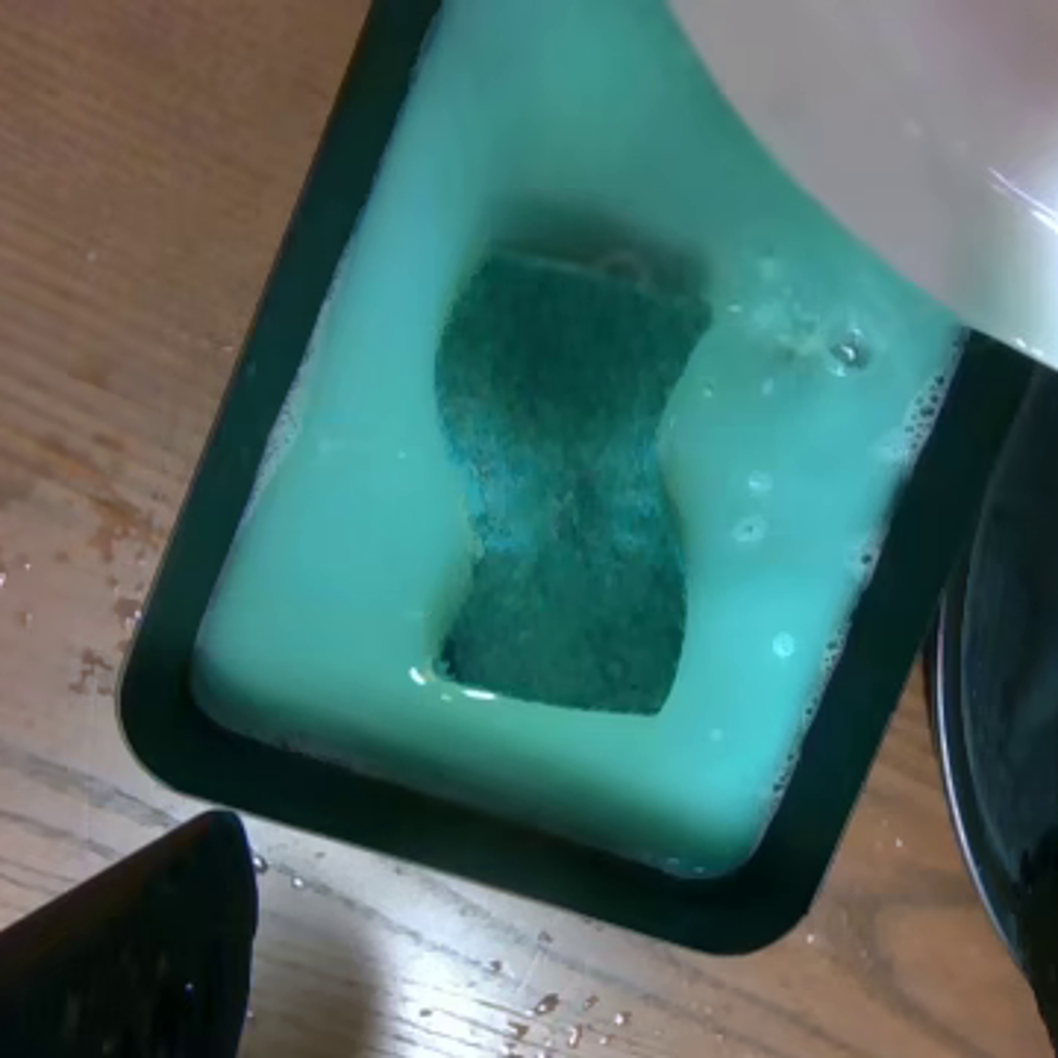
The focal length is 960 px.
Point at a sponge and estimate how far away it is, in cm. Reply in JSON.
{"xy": [568, 339], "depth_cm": 25.7}
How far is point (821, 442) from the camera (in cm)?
27.9
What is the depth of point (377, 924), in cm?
28.2
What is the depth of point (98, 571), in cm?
25.8
